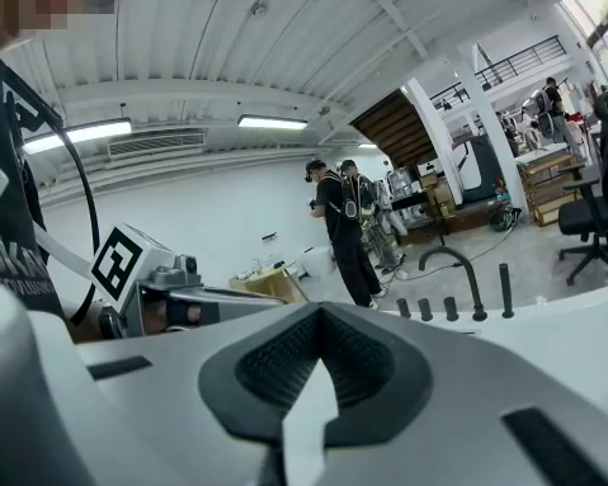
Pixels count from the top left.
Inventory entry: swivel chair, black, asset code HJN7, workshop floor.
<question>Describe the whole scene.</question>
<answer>This is a wide, tilted view of a bright workshop with white walls and a high ribbed ceiling with strip lights. People in dark clothes stand in the middle, with more people, furniture and equipment at the right near a staircase or raised level with railings. In the foreground are a grey and black gripper and a white surface with a dark curved faucet.</answer>
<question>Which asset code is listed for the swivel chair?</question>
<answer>HJN7</answer>
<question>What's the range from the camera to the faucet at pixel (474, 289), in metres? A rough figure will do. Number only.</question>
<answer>0.5</answer>
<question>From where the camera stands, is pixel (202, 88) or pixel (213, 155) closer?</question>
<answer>pixel (202, 88)</answer>
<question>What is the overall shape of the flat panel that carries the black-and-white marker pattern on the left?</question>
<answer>square</answer>
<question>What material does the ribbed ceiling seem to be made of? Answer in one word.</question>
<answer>metal</answer>
